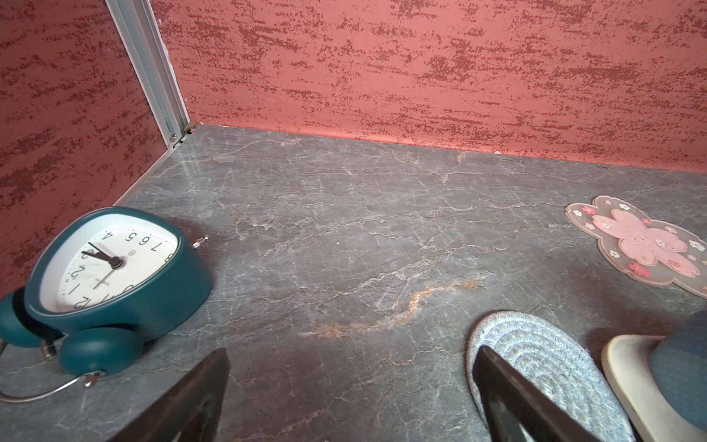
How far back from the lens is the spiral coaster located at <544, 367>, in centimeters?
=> 18.6 centimeters
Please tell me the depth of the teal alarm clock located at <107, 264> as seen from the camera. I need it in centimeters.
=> 16.1 centimeters
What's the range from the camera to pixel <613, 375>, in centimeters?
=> 18.3 centimeters
